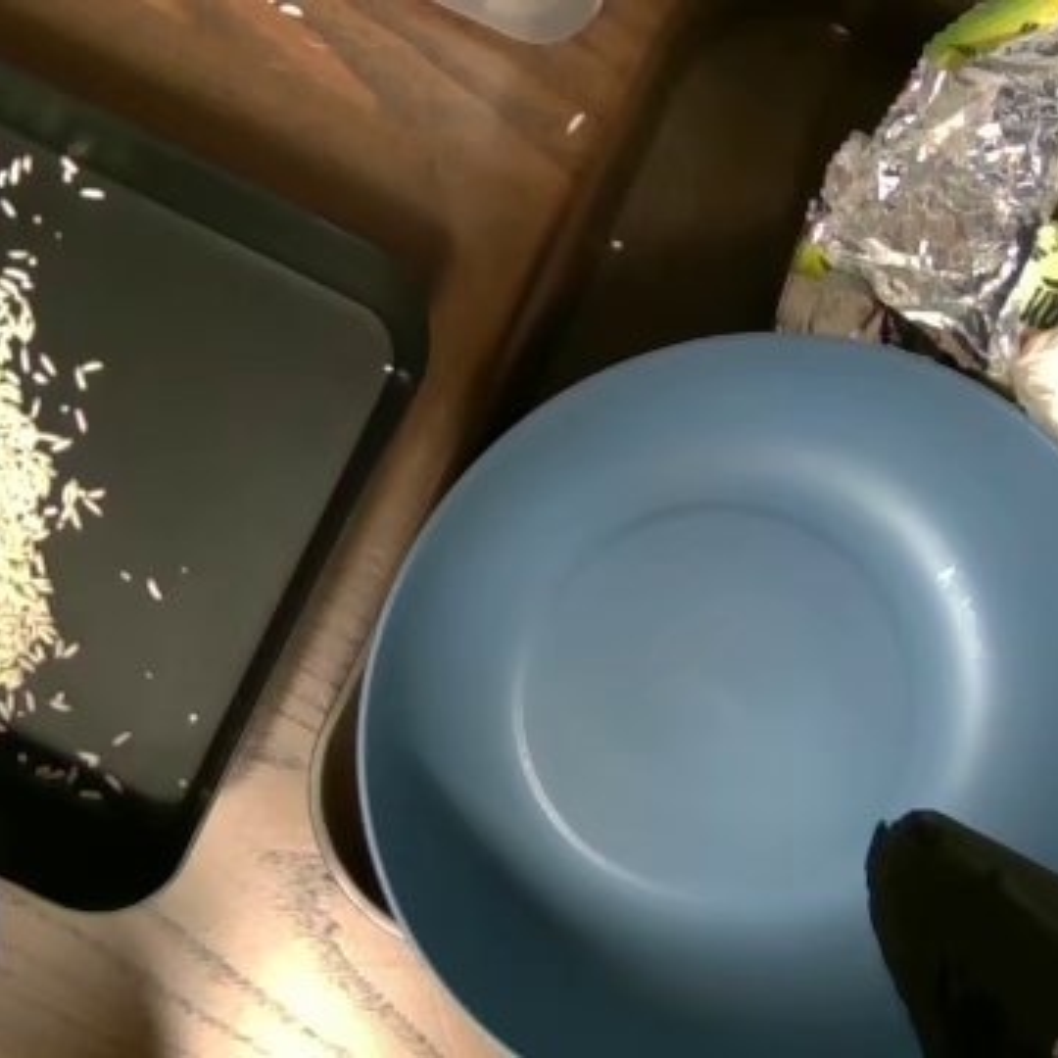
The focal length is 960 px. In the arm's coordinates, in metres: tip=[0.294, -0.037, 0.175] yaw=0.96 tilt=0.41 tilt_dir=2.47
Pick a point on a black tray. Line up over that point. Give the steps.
Black tray: at (245, 312)
Going straight down, the gripper lands at: (404, 642)
Offset right in the picture ≈ -0.046 m
Offset up in the picture ≈ 0.087 m
Picture right, in the arm's axes = (cos(yaw), sin(yaw)) = (cos(0.96), sin(0.96)) = (0.574, 0.819)
Picture up, in the arm's axes = (-sin(yaw), cos(yaw)) = (-0.819, 0.574)
Move = offset right · picture right + offset up · picture up = -0.046 · (0.574, 0.819) + 0.087 · (-0.819, 0.574) = (-0.098, 0.012) m
Goal = tip + move = (0.294, -0.037) + (-0.098, 0.012) = (0.196, -0.025) m
Length of the move = √((-0.098)² + 0.012²) = 0.099 m
Lined up before moving (within 0.02 m)? 0.099 ≥ 0.02, so no
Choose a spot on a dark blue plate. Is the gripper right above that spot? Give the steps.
Dark blue plate: at (774, 621)
Going straight down, the gripper lands at: (404, 642)
Offset right in the picture ≈ 0.108 m
Offset up in the picture ≈ 0.001 m
Picture right, in the arm's axes = (cos(yaw), sin(yaw)) = (cos(0.96), sin(0.96)) = (0.574, 0.819)
Picture up, in the arm's axes = (-sin(yaw), cos(yaw)) = (-0.819, 0.574)
Move = offset right · picture right + offset up · picture up = 0.108 · (0.574, 0.819) + 0.001 · (-0.819, 0.574) = (0.061, 0.089) m
Goal = tip + move = (0.294, -0.037) + (0.061, 0.089) = (0.355, 0.052) m
Length of the move = √(0.061² + 0.089²) = 0.108 m
Lined up (within 0.02 m)? 0.108 ≥ 0.02, so no
